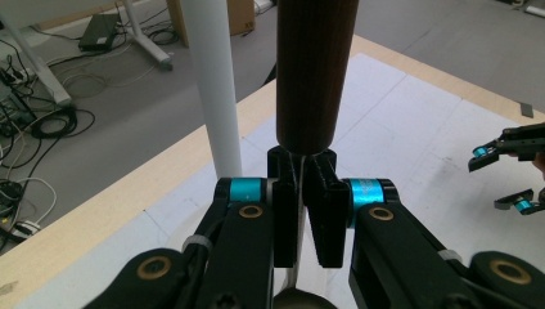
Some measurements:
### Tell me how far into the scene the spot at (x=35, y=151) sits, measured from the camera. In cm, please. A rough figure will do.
The depth is 128 centimeters.

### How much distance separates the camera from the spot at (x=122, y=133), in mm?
Its depth is about 1365 millimeters.

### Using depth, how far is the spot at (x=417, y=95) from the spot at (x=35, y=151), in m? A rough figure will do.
Looks like 1.57 meters.

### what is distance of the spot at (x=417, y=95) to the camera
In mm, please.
Maybe 585 millimeters.

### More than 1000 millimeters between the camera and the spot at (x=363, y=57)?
Nope.

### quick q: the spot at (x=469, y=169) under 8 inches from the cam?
Nope.

